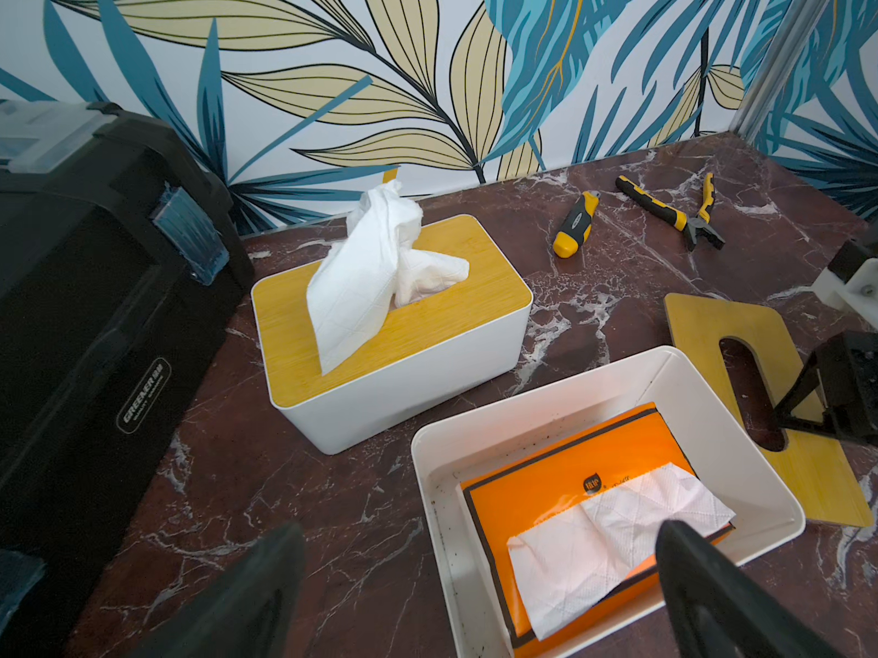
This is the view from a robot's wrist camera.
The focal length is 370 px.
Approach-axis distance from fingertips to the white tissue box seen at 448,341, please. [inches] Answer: about 7.4 inches
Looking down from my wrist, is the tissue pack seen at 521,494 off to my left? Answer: no
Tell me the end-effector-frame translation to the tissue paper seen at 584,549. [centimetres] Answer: right 6.1 centimetres, then down 11.7 centimetres, then forward 7.5 centimetres
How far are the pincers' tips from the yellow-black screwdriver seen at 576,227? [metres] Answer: about 0.440 metres
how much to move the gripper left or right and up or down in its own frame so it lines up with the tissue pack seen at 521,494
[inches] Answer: right 1.1 inches, then down 4.2 inches
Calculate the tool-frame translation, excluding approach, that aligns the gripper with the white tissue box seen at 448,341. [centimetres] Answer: left 2.3 centimetres, then down 4.9 centimetres
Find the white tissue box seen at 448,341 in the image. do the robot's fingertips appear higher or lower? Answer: lower
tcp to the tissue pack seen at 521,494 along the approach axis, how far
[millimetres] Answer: about 101 millimetres
